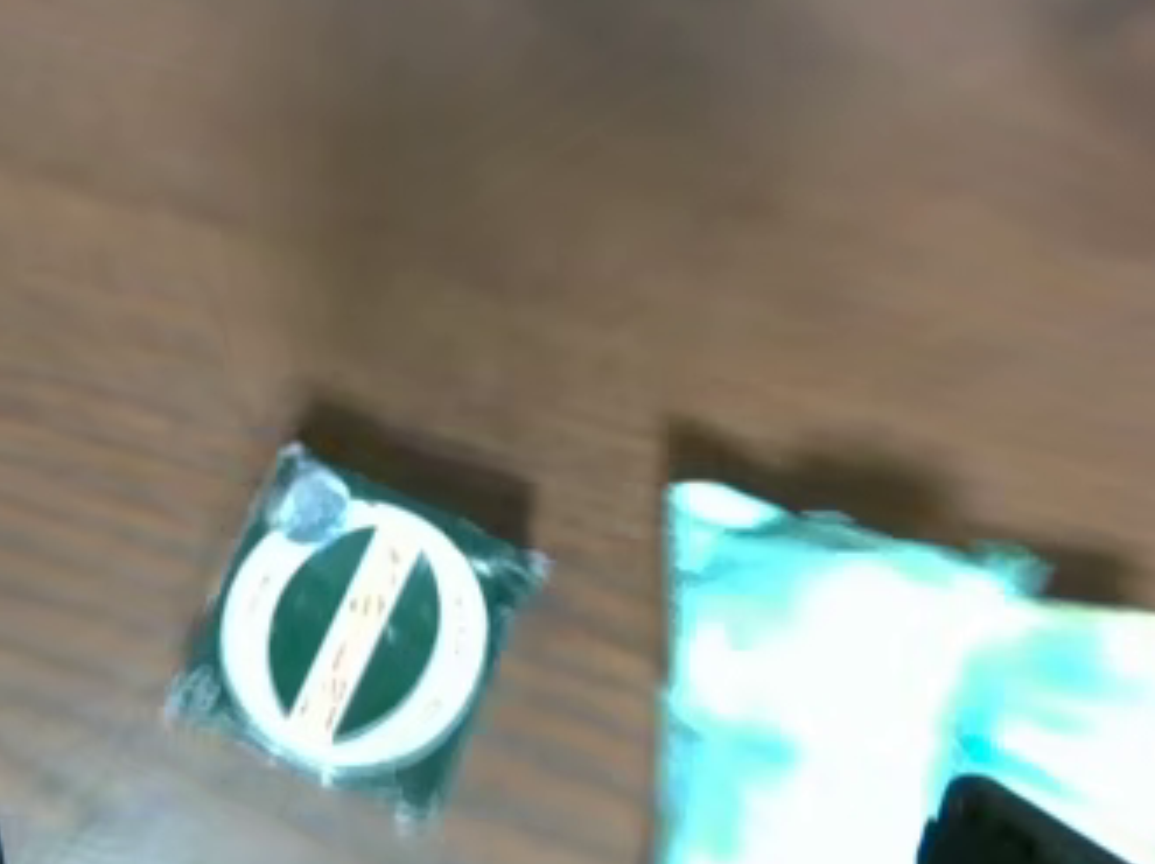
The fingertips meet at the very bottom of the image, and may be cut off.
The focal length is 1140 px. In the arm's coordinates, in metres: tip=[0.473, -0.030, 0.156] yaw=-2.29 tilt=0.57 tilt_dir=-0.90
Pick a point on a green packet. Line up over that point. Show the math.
Green packet: pixel (369, 592)
Going straight down, the gripper lands at: (371, 672)
Gap right in the picture ≈ -0.001 m
Gap up in the picture ≈ 0.016 m
Picture right, in the arm's axes = (cos(yaw), sin(yaw)) = (cos(-2.29), sin(-2.29)) = (-0.659, -0.752)
Picture up, in the arm's axes = (-sin(yaw), cos(yaw)) = (0.752, -0.659)
Move = gap right × picture right + gap up × picture up = -0.001 × (-0.659, -0.752) + 0.016 × (0.752, -0.659) = (0.013, -0.010) m
Target = tip + move = (0.473, -0.030) + (0.013, -0.010) = (0.486, -0.040) m
Length of the move = √(0.013² + (-0.010)²) = 0.016 m
Lined up already (within 0.02 m)? 0.016 < 0.02, so yes
